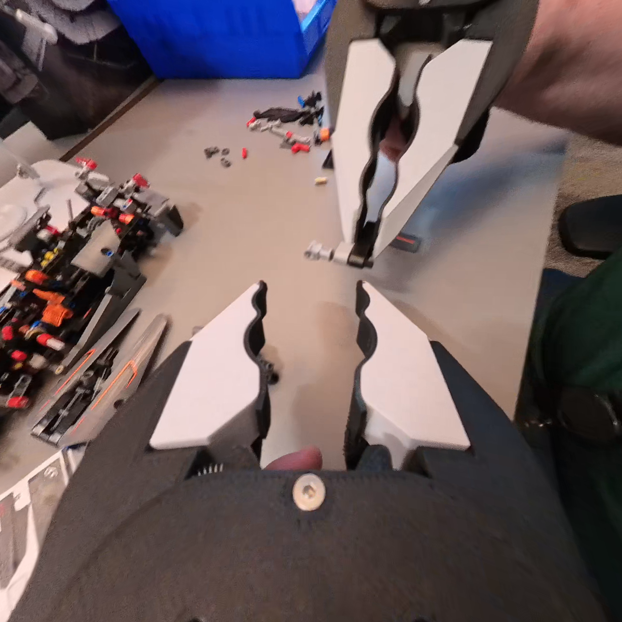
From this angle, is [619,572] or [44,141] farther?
[44,141]

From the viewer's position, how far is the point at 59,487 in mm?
180

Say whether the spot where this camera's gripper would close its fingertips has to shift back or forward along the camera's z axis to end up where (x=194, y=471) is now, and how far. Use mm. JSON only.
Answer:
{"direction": "back", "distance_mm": 94}

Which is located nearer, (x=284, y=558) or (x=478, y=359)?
(x=284, y=558)

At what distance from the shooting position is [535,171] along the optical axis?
24.8 centimetres

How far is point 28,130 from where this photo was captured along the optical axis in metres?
0.426

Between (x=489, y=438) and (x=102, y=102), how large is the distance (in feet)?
2.004

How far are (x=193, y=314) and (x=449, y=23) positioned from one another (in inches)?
9.42

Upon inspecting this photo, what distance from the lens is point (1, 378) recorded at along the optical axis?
0.193 metres

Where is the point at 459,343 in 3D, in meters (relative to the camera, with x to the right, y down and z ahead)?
(0.107, 0.023, 0.188)

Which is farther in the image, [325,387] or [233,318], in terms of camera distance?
[325,387]

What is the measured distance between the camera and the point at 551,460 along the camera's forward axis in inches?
7.41

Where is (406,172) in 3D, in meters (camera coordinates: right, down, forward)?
(0.048, -0.070, 0.132)

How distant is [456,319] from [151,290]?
10.50 inches

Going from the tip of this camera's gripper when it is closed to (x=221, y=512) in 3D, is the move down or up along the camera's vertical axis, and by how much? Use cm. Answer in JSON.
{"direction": "down", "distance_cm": 5.1}

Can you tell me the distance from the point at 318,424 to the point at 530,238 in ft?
0.749

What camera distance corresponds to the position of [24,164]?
12.29 inches

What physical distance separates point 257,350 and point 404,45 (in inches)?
6.80

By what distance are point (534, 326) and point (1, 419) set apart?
463 mm

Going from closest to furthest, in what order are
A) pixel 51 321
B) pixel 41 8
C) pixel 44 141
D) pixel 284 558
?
1. pixel 284 558
2. pixel 51 321
3. pixel 41 8
4. pixel 44 141

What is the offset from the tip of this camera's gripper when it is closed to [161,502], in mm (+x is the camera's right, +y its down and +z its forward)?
(-27, 51, -104)

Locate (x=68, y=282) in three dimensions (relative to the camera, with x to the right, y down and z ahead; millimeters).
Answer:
(-208, -24, 224)

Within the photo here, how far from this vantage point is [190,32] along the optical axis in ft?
1.211

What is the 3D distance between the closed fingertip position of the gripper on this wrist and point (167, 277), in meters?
0.172

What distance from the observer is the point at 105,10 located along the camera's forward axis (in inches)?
14.73

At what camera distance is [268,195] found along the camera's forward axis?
0.284 m

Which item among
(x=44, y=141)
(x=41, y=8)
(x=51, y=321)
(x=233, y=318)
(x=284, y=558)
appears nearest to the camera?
(x=284, y=558)
